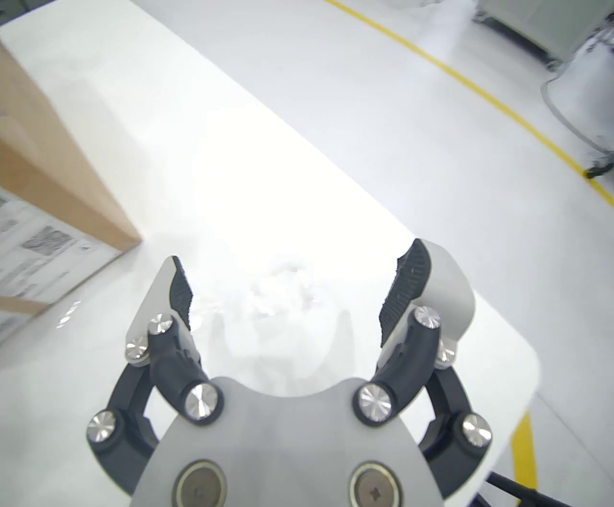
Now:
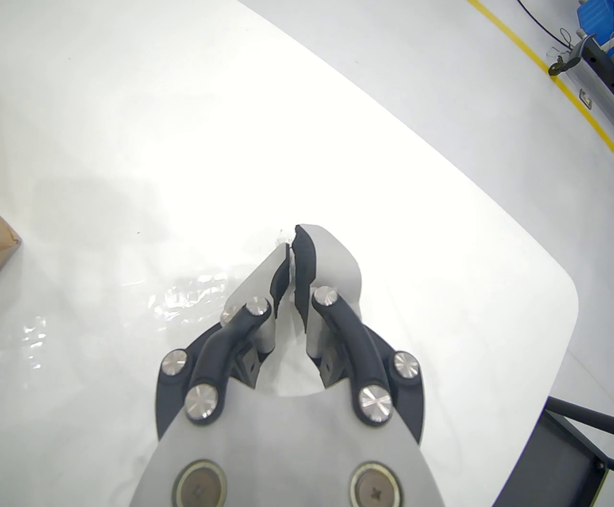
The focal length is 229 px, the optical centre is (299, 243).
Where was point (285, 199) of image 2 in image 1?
[300, 245]
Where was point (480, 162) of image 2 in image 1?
[508, 251]
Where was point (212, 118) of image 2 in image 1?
[267, 193]
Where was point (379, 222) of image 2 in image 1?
[360, 270]
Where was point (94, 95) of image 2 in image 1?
[205, 171]
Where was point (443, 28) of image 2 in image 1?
[475, 132]
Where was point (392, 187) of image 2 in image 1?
[374, 249]
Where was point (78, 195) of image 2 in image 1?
[184, 222]
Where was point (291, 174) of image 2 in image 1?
[307, 231]
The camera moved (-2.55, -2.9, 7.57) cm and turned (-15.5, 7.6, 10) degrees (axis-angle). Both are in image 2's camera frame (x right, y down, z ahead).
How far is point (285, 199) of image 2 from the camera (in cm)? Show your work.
Match in image 1: (300, 245)
Lens distortion: small
Corrected for the turn = (300, 245) rotated by (15.5, -7.6, -10) degrees = (264, 184)
Disparity in x = 264 − 285 = -21 px
Pixels from centre = 264 − 299 = -35 px
Depth = (focal length × move right − pixels from centre × move ahead) ÷ disparity = (229 × (-2.55) − (-35) × 7.57) ÷ (-21) = (-583.95 − (-264.95)) ÷ (-21) = -319 ÷ (-21) = 15.2 cm
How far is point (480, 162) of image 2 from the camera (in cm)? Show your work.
Match in image 1: (508, 251)
Lens distortion: too large to triangulate
Depth by eye ≈ 96.1 cm
